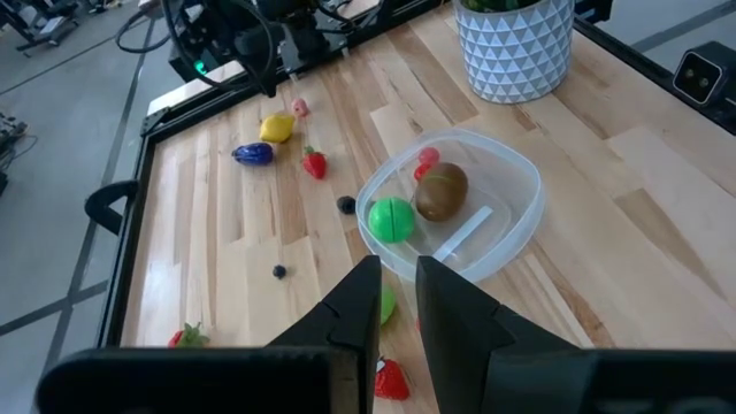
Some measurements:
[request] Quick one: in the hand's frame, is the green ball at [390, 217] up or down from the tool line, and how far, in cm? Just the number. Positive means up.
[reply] -7.9
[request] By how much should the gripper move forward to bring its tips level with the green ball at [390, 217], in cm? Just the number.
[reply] 25.2
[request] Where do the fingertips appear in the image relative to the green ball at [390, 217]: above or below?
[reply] below
